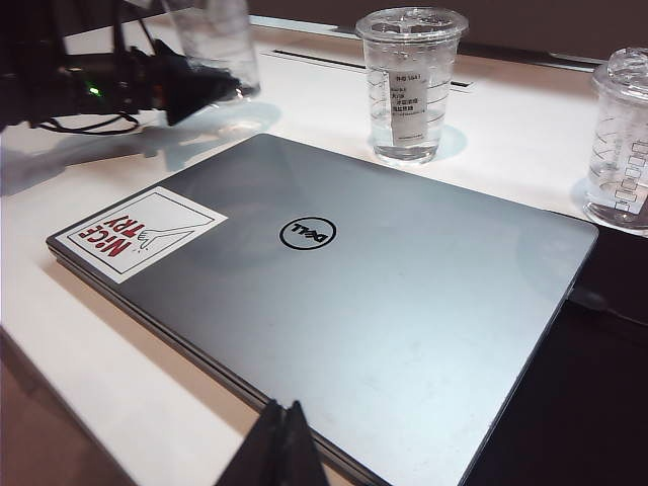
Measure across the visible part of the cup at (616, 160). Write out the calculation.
Real size ≈ 12.1 cm
Edges: (616, 52), (616, 227)
Apparent size = 227 − 52 = 175 px
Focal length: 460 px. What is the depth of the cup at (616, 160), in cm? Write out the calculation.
Depth = focal length × real size / apparent size = 460 × 12.1 / 175 = 31.8 cm
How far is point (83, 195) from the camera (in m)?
0.425
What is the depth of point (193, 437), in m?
0.225
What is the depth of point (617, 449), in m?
0.204
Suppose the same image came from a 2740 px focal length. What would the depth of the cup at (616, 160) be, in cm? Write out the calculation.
Depth = focal length × real size / apparent size = 2740 × 12.1 / 175 = 189.5 cm
